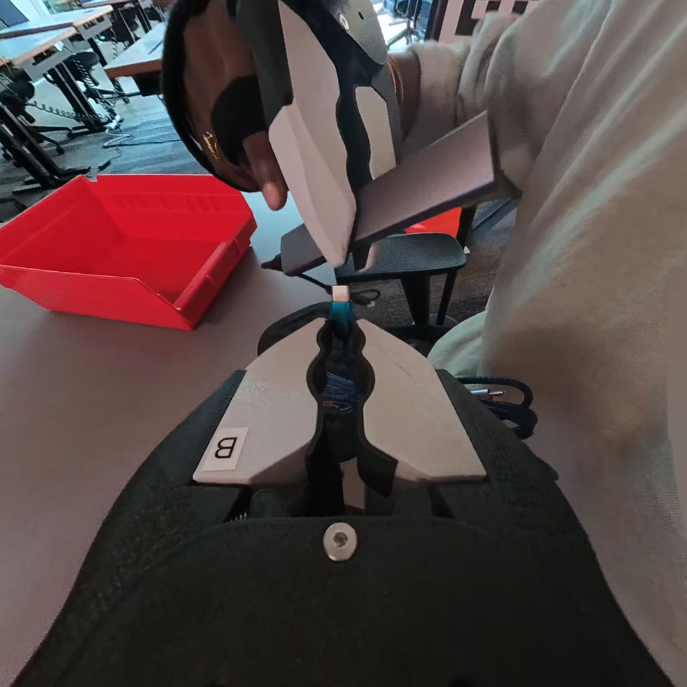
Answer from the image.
Please compute the straight-line distance between the surface at (499, 459) and the surface at (21, 201). Report lengths in meters.
Around 3.727m, point to point.

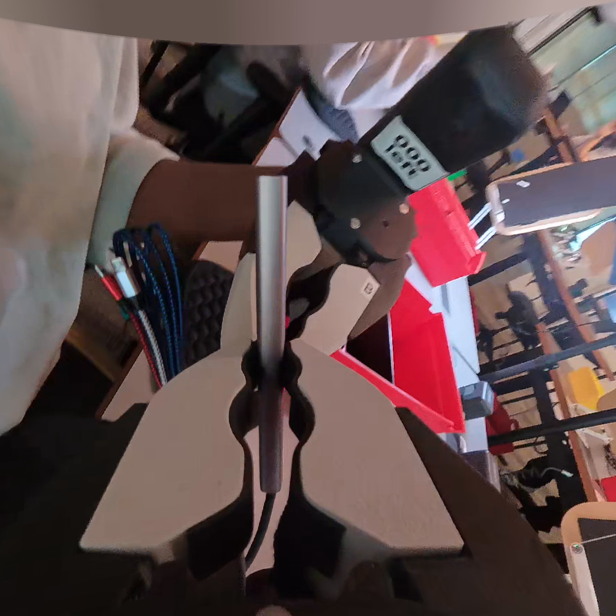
Please compute the straight-line distance between the surface at (539, 486) and the surface at (551, 297). Report lengths in meters.
Around 1.201m, point to point.

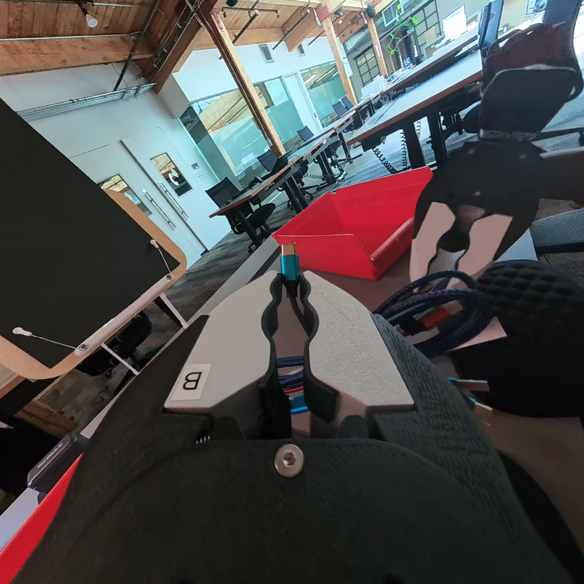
Please compute the straight-line distance between the surface at (258, 309) and the surface at (524, 85). Report lengths in meters.
Around 0.215m, point to point.

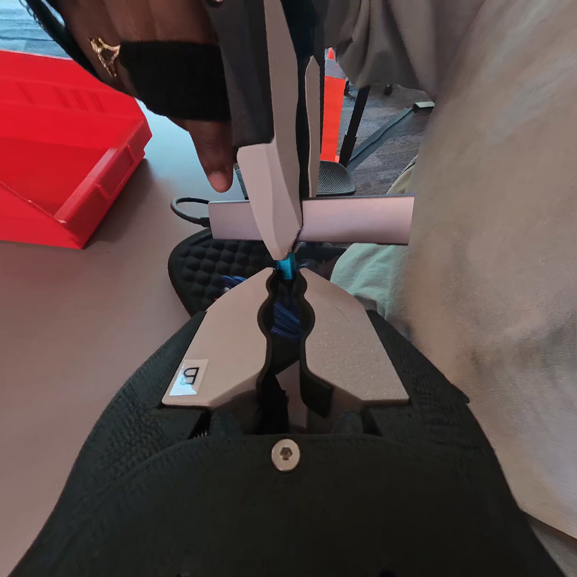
Please compute the straight-line distance between the surface at (238, 59) and the surface at (242, 324). Report lengths in meters.
Around 0.086m, point to point.

